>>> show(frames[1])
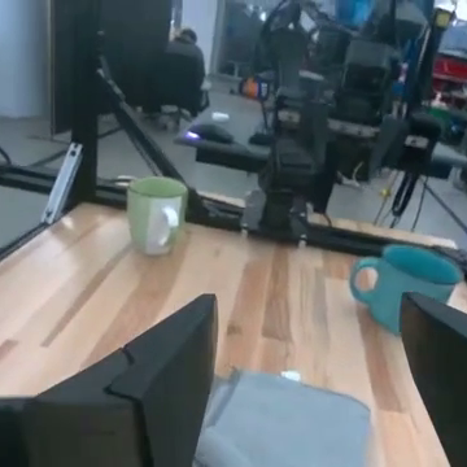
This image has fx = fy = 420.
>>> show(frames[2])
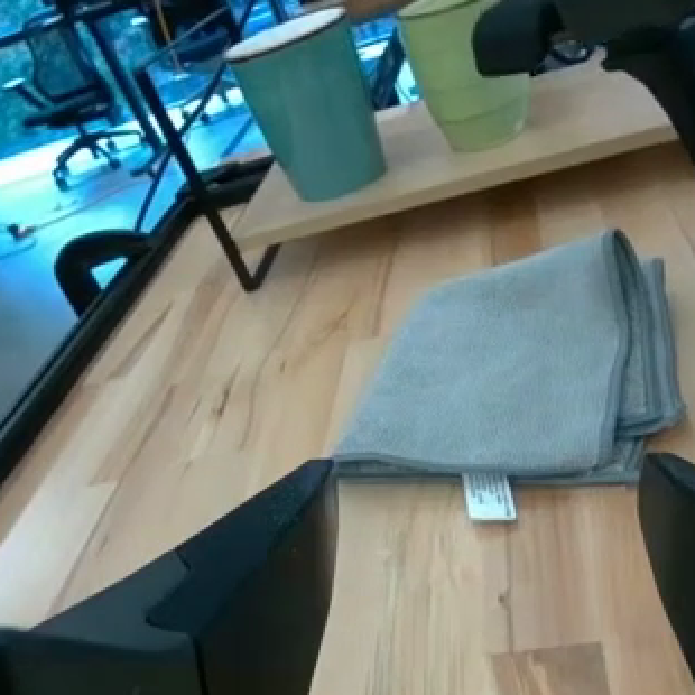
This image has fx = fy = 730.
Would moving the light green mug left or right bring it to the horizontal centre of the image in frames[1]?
right
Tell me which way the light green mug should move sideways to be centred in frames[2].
left
